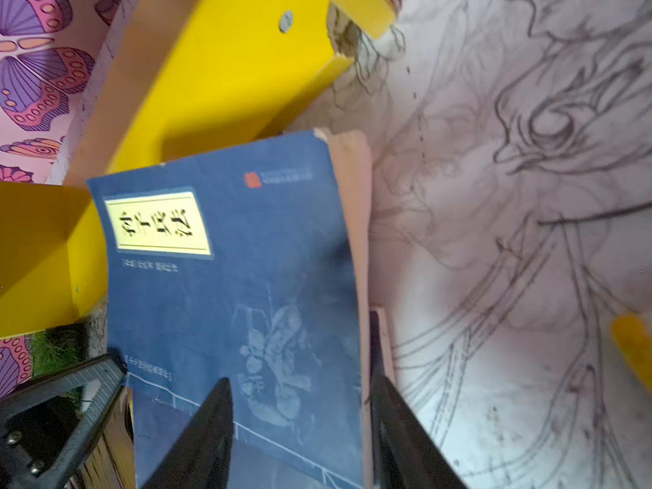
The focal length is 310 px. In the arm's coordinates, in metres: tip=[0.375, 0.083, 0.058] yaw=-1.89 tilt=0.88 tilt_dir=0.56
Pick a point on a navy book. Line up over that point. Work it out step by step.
Navy book: pixel (234, 283)
Going straight down, the gripper lands at: (344, 369)
Offset right in the image ≈ -0.053 m
Offset up in the image ≈ 0.026 m
Image right, in the arm's axes = (cos(yaw), sin(yaw)) = (cos(-1.89), sin(-1.89)) = (-0.314, -0.949)
Image up, in the arm's axes = (-sin(yaw), cos(yaw)) = (0.949, -0.314)
Move = offset right × image right + offset up × image up = -0.053 × (-0.314, -0.949) + 0.026 × (0.949, -0.314) = (0.041, 0.042) m
New position = tip + move = (0.375, 0.083) + (0.041, 0.042) = (0.416, 0.125) m
Distance to move = √(0.041² + 0.042²) = 0.059 m
Lined up before the move (within 0.02 m)? 0.059 ≥ 0.02, so no
